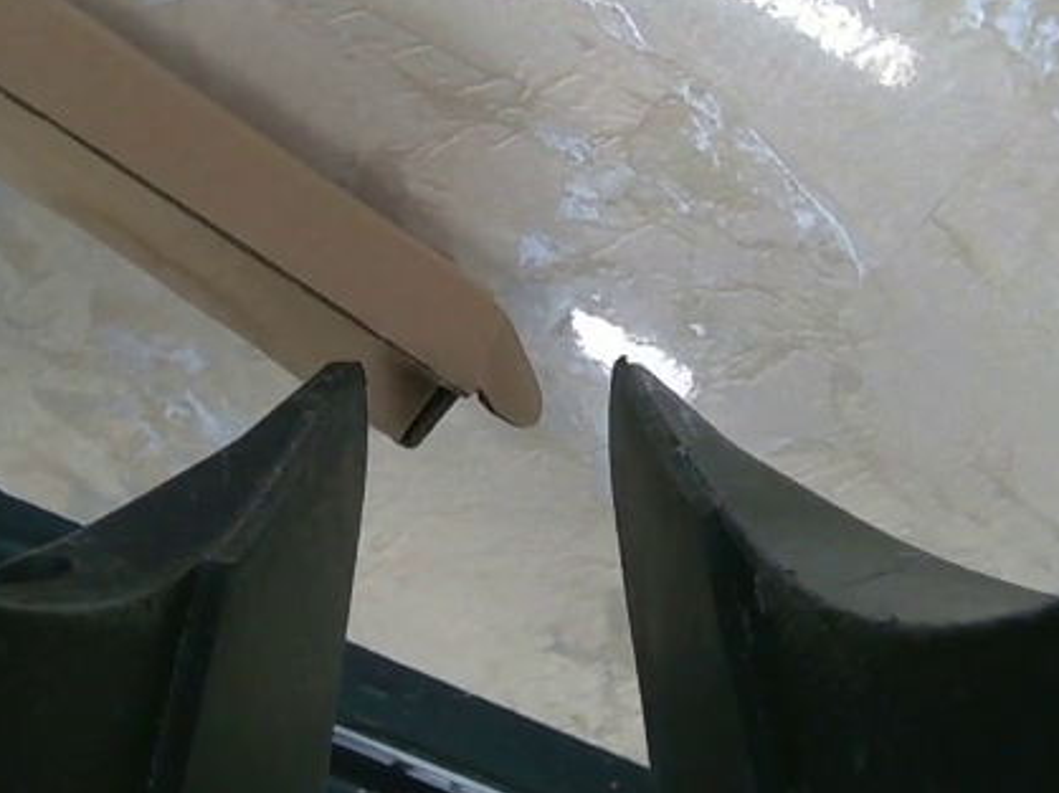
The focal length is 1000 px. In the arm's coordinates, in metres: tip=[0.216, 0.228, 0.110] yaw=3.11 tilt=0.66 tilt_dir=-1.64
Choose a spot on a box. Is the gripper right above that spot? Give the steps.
Box: at (95, 138)
Where the gripper would land: (482, 353)
Gap right in the image ≈ -0.057 m
Gap up in the image ≈ 0.036 m
Image right, in the arm's axes = (cos(yaw), sin(yaw)) = (cos(3.11), sin(3.11)) = (-1.000, 0.032)
Image up, in the arm's axes = (-sin(yaw), cos(yaw)) = (-0.032, -1.000)
Move = gap right × image right + gap up × image up = -0.057 × (-1.000, 0.032) + 0.036 × (-0.032, -1.000) = (0.056, -0.038) m
New position = tip + move = (0.216, 0.228) + (0.056, -0.038) = (0.272, 0.190) m
Length of the move = √(0.056² + (-0.038)²) = 0.068 m
Lined up (within 0.02 m)? 0.068 ≥ 0.02, so no
